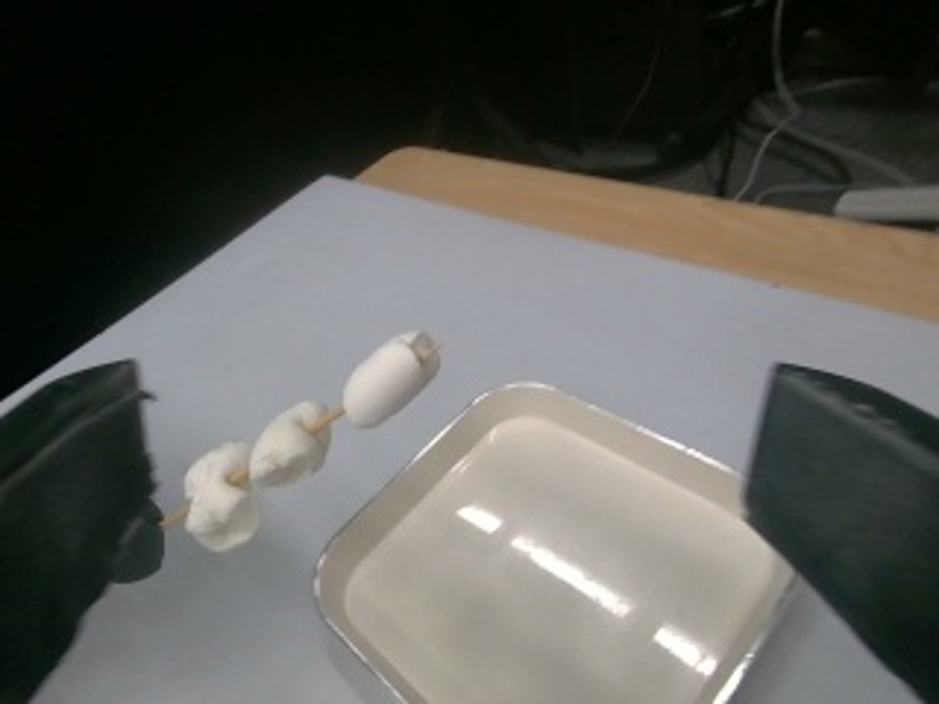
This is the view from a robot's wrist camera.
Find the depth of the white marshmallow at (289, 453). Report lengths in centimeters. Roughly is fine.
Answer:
17
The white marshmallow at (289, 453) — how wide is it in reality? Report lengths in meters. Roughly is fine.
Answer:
0.02
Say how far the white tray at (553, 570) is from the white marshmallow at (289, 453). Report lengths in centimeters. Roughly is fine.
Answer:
15
